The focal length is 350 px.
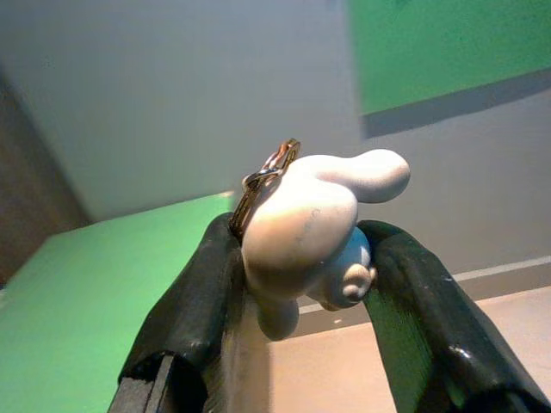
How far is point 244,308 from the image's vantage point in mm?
86

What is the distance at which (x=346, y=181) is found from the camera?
0.082 meters

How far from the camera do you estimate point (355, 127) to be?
0.701 meters

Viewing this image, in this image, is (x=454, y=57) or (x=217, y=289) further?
(x=454, y=57)

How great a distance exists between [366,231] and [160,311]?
0.170 feet

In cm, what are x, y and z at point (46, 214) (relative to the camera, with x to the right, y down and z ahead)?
(-55.9, 2.2, 83.9)

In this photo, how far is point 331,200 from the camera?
0.077 meters

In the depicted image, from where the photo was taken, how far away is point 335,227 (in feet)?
0.248

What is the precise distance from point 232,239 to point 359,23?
0.632 metres

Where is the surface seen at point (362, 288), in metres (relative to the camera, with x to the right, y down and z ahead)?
(0.019, 0.019, 0.081)

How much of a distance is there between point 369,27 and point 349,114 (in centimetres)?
15.5

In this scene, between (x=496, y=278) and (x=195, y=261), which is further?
(x=496, y=278)

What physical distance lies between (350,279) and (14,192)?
0.975 metres

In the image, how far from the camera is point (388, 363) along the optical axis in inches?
3.05

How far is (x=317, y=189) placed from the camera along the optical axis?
0.254 ft

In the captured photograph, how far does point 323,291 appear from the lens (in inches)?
3.22

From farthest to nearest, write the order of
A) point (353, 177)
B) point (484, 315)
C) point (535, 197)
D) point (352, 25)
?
point (535, 197)
point (352, 25)
point (353, 177)
point (484, 315)

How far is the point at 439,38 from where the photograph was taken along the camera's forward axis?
616 mm

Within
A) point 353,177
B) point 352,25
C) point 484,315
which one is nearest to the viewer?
point 484,315

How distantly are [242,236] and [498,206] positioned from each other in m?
0.910

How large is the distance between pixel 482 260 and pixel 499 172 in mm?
237

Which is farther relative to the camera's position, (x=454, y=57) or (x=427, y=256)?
(x=454, y=57)

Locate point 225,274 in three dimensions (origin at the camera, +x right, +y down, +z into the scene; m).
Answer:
(-0.010, 0.013, 0.068)
